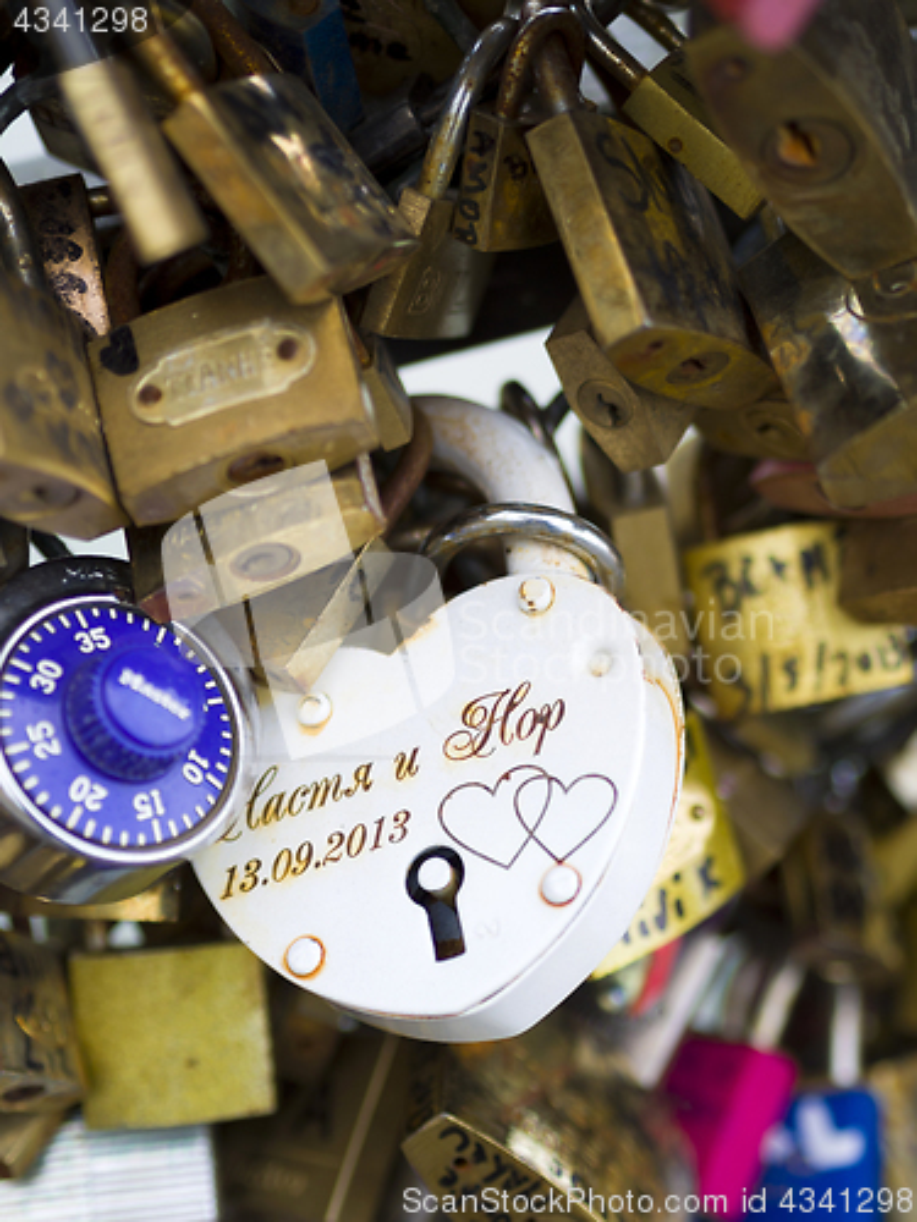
### Tell me the distance from the camera to the brass padlock at (x=644, y=250).
0.200 metres

### Estimate the distance that separates the white heart-shaped padlock at (x=463, y=800) and the brass padlock at (x=644, y=250).
0.084 metres

### depth from camera for the spot at (x=155, y=235)
0.171 metres

